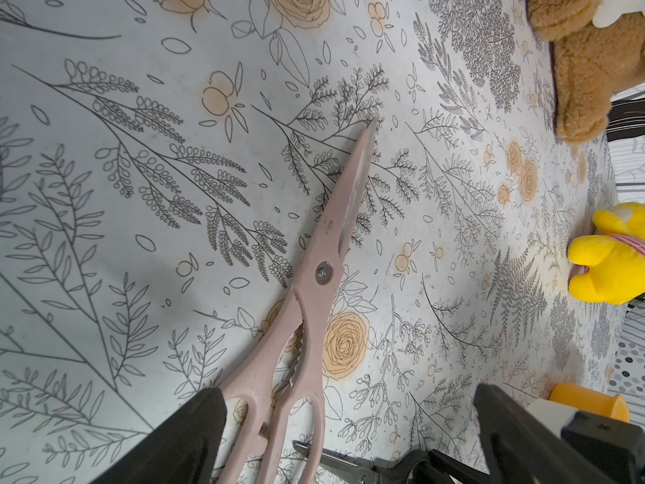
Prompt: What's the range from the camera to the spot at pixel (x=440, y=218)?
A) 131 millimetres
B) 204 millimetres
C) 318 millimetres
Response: B) 204 millimetres

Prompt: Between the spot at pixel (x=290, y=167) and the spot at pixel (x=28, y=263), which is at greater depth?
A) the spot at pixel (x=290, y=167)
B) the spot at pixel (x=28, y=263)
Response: A) the spot at pixel (x=290, y=167)

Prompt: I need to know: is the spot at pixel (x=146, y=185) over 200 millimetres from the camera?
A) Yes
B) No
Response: B) No

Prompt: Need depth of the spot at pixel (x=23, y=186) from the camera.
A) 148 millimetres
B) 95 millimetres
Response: B) 95 millimetres

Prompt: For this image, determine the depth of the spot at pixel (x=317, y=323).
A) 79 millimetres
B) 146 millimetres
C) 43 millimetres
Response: B) 146 millimetres

